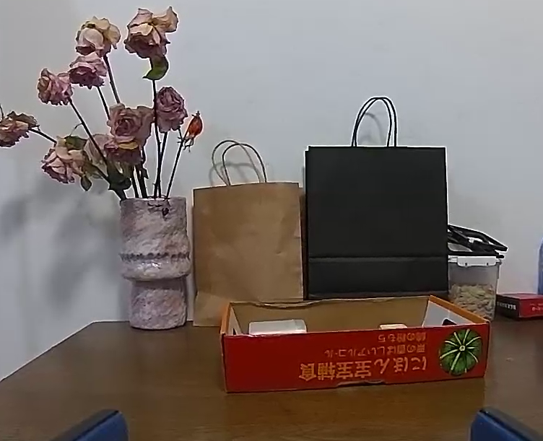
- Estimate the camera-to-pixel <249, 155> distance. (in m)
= 1.074
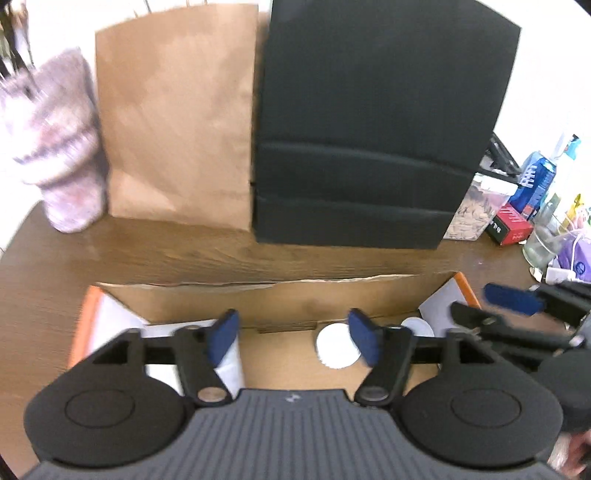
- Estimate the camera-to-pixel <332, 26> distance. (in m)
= 0.172
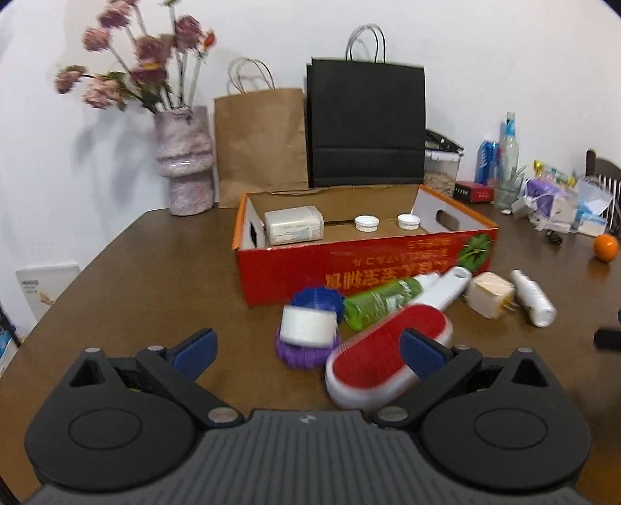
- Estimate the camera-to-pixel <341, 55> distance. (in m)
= 0.573
